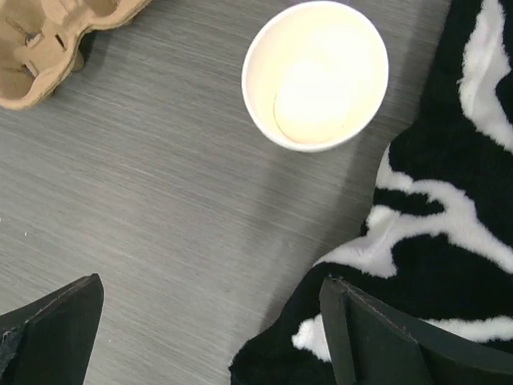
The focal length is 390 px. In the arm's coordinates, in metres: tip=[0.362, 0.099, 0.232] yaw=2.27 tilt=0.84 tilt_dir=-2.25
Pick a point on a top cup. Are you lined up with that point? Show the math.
Top cup: pixel (315, 64)
Where the gripper would land if it went straight down: (265, 245)
Offset right in the image ≈ 0.042 m
Offset up in the image ≈ 0.146 m
Image right, in the arm's axes = (cos(yaw), sin(yaw)) = (cos(2.27), sin(2.27)) = (-0.644, 0.765)
Image up, in the arm's axes = (-sin(yaw), cos(yaw)) = (-0.765, -0.644)
Move = offset right * image right + offset up * image up = 0.042 * (-0.644, 0.765) + 0.146 * (-0.765, -0.644) = (-0.139, -0.062) m
Goal = tip + move = (0.362, 0.099) + (-0.139, -0.062) = (0.223, 0.037) m
Length of the move = sqrt((-0.139)^2 + (-0.062)^2) = 0.152 m
Lined up (within 0.02 m)? 0.152 >= 0.02, so no
